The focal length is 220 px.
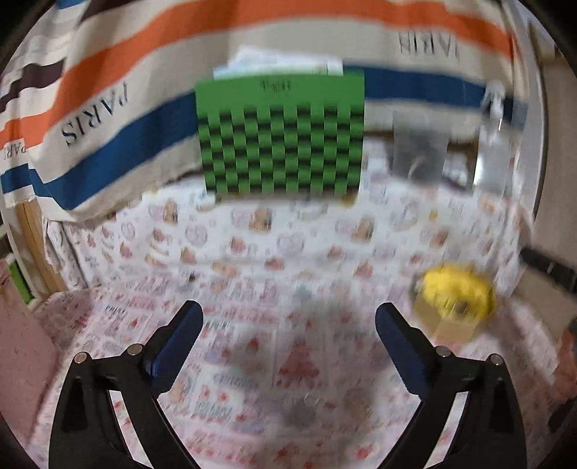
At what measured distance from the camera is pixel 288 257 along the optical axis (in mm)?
303

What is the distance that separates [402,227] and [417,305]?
0.351ft

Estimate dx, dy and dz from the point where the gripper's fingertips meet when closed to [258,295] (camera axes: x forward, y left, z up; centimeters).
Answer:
(16.0, 3.8, -3.9)

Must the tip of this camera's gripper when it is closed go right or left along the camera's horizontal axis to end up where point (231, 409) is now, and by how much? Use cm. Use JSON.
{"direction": "left", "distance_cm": 5.0}

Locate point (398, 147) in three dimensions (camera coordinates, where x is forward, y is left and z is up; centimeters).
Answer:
(26.5, -15.7, 13.2)

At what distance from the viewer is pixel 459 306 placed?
0.729 ft

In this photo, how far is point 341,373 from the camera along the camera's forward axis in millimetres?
189

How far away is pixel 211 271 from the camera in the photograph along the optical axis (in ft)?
1.074

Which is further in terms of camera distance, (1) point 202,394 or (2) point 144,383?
(1) point 202,394

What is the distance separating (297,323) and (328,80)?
0.266 meters

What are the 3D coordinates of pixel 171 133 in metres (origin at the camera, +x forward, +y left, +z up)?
(0.243, 0.155, 0.144)

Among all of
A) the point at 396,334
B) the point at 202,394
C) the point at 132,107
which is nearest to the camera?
the point at 396,334

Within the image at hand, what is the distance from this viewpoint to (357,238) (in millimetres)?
282

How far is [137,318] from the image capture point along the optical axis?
246mm

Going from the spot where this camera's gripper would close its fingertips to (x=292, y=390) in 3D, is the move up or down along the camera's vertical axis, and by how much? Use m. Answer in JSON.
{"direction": "down", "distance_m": 0.107}

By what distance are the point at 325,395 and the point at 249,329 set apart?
11.5 cm

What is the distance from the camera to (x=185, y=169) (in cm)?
28.8

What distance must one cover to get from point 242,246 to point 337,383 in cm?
20.6

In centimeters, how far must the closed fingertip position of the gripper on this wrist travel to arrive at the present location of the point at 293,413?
12.1

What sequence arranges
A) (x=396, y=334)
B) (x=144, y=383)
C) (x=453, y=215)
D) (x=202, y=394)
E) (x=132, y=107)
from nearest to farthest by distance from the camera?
(x=144, y=383)
(x=396, y=334)
(x=202, y=394)
(x=132, y=107)
(x=453, y=215)

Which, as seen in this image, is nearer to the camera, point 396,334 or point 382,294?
point 396,334

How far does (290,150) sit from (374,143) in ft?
0.651

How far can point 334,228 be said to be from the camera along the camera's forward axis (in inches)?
10.90

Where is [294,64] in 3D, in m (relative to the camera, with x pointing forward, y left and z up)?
(0.188, -0.008, 0.194)

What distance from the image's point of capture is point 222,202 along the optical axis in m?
0.268

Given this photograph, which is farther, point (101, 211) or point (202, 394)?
point (101, 211)

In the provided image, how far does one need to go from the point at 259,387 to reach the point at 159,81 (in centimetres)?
36.3
